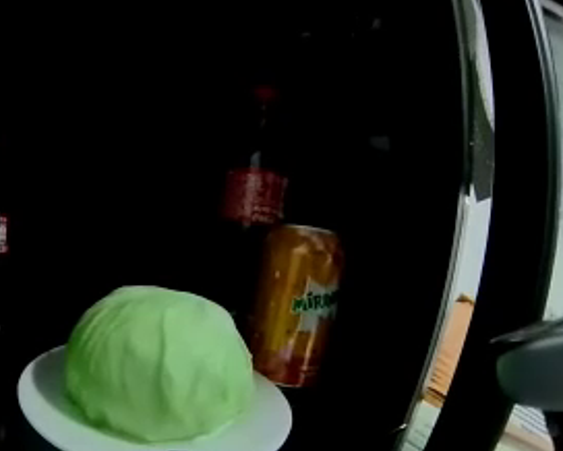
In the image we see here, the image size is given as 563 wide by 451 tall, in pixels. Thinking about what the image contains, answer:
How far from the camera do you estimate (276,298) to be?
217 mm

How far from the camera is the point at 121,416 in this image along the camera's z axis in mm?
105

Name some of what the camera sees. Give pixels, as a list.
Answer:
- level plate (263, 431)

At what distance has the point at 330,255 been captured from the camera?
226 millimetres

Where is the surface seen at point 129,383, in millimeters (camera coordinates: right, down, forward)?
(-62, 68, 110)

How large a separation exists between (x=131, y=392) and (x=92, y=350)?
0.086 feet

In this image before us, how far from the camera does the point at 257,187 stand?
25.6 cm

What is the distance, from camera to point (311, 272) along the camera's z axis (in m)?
0.219

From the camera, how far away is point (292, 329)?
216mm

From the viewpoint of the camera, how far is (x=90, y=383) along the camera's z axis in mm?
105

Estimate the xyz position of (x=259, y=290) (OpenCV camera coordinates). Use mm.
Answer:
(-14, 46, 226)

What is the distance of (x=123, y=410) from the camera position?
0.348ft
